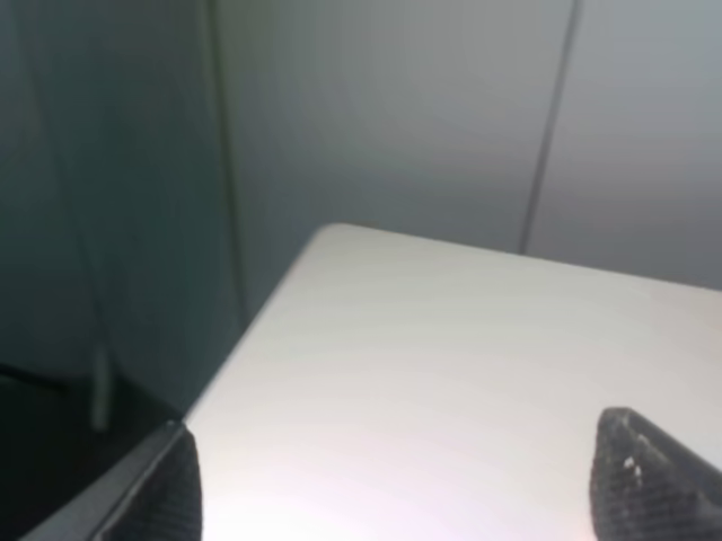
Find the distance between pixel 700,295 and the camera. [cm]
73.1 cm

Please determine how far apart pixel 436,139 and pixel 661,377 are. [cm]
37.6 cm

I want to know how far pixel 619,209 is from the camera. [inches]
32.0 in

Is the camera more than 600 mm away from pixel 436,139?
yes

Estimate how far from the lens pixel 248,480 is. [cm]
52.2 cm

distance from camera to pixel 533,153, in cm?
80.7 cm

